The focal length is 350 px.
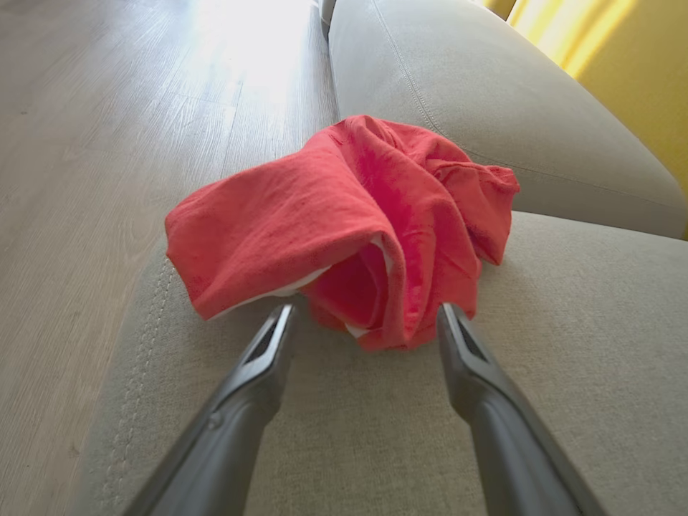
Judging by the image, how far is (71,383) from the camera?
491 mm

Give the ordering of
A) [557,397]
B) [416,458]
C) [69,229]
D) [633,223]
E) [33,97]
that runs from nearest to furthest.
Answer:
[416,458] < [557,397] < [633,223] < [69,229] < [33,97]

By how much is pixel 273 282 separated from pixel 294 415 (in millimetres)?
79

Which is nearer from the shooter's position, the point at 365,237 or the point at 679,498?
the point at 365,237

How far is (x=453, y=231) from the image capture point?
0.19 metres

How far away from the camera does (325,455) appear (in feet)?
0.55

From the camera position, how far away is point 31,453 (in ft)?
1.41

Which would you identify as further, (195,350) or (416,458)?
(195,350)

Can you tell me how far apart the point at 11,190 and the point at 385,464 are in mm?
858

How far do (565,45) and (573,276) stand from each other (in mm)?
1041

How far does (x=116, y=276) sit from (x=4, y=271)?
0.16 m

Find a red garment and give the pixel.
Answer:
(350,208)

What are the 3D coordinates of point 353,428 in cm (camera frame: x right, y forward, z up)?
(0.5, 17.7, -8.5)

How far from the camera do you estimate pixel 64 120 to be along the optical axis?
2.821 feet

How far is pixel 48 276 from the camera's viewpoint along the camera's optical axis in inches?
23.07

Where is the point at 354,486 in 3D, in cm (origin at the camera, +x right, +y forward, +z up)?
(0.5, 16.1, -10.4)

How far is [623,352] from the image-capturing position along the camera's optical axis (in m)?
0.25

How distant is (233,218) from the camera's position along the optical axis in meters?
0.18
